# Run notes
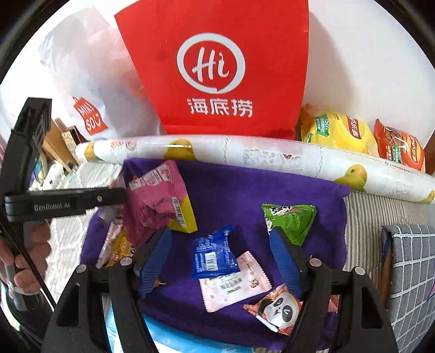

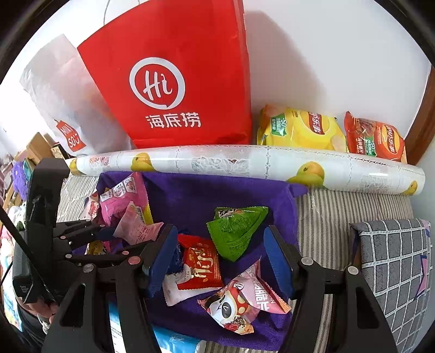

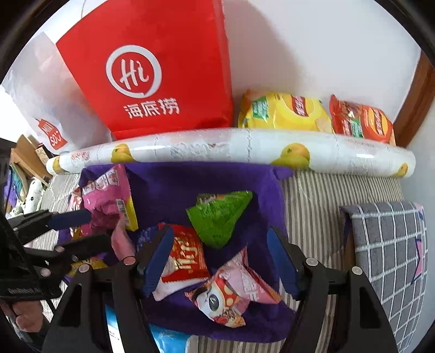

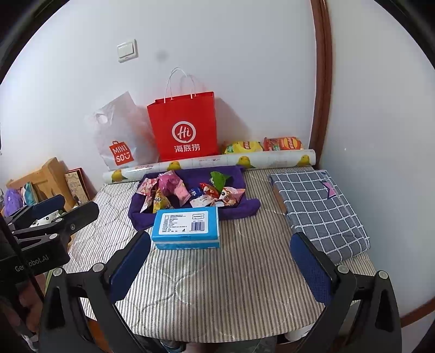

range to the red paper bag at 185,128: 54 cm
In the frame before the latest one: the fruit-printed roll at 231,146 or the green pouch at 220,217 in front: the green pouch
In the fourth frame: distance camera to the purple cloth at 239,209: 43 cm
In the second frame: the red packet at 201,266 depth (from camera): 16 cm
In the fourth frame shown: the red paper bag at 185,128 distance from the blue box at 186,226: 35 cm
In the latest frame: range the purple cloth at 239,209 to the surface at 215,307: 25 cm
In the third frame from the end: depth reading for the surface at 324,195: 23 cm
